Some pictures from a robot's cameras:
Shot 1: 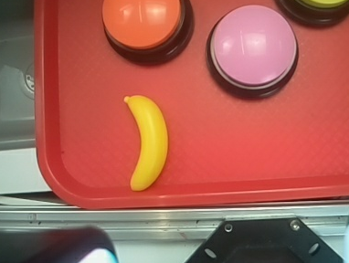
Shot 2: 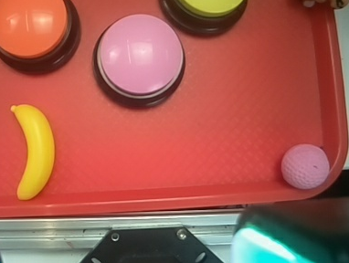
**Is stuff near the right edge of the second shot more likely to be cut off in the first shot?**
yes

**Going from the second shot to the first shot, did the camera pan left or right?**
left

